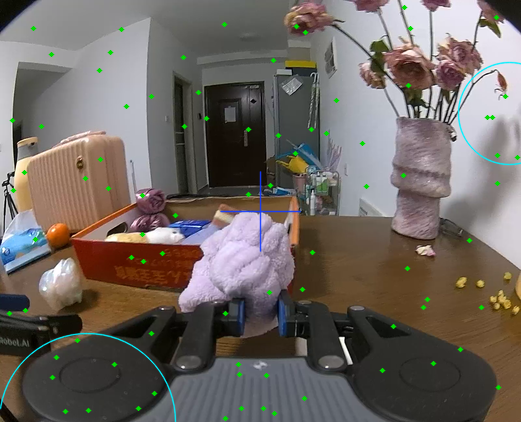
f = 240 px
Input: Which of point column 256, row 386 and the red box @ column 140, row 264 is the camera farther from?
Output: The red box @ column 140, row 264
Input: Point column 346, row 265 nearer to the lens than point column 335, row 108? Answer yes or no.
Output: Yes
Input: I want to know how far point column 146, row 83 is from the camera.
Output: Approx. 210.4 centimetres
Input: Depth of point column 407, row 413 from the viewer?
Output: Approx. 3.3 centimetres
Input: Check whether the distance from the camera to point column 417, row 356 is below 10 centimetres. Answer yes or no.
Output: Yes
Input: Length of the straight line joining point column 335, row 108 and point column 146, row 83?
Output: Approx. 204.3 centimetres
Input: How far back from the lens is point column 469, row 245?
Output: Approx. 37.0 centimetres
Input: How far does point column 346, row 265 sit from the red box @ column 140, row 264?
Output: Approx. 28.1 centimetres
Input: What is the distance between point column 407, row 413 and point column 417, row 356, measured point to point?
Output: Approx. 2.3 centimetres
